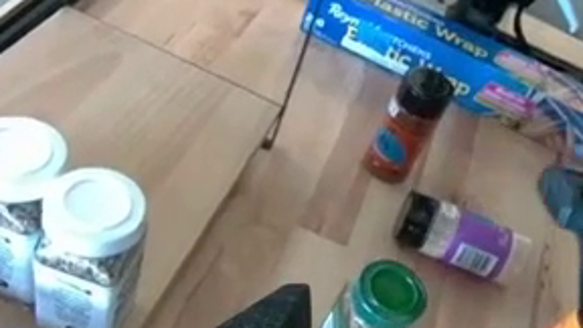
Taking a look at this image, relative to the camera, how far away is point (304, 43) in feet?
2.323

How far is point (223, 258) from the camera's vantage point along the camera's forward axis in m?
0.503

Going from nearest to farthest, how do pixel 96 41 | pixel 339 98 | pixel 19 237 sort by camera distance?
1. pixel 19 237
2. pixel 96 41
3. pixel 339 98

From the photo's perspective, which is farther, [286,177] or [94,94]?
[286,177]

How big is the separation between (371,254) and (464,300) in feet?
0.286

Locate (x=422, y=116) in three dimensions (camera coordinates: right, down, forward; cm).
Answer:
(10.9, -3.9, 53.7)

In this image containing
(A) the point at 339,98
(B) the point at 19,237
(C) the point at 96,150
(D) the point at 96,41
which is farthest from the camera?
(A) the point at 339,98

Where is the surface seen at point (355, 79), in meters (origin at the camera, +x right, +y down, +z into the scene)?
(0.069, -0.088, 0.691)

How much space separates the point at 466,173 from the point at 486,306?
0.153 metres

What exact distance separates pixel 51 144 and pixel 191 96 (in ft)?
0.681

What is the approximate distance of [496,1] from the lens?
71.6 cm

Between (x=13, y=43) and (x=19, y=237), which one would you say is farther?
(x=13, y=43)

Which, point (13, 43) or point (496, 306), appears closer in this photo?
point (496, 306)

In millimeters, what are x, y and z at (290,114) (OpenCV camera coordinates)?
(1, -46, 629)

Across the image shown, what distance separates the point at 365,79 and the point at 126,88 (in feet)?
0.877

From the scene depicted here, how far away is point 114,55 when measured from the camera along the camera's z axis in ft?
1.782

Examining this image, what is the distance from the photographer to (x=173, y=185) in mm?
473

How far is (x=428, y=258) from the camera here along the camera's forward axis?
0.552 meters

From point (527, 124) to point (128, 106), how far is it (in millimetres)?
415

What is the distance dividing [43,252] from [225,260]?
0.193m

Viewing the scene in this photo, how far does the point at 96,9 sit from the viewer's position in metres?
0.658

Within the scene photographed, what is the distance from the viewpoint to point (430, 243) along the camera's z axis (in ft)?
1.751

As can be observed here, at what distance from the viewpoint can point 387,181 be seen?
1.966ft
